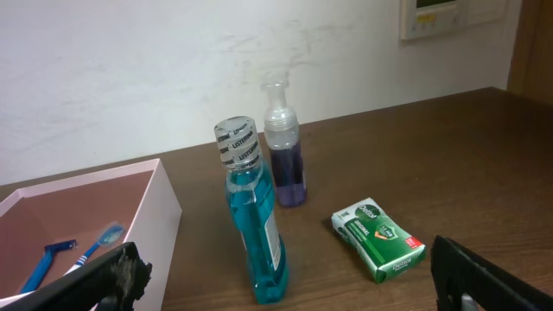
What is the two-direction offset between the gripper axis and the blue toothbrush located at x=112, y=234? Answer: left by 0.227m, then down by 0.192m
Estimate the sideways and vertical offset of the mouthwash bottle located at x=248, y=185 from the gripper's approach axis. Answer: left by 0.020m, then down by 0.038m
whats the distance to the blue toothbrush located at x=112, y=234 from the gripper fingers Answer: around 0.378m
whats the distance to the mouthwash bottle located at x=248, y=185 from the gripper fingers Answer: around 0.120m
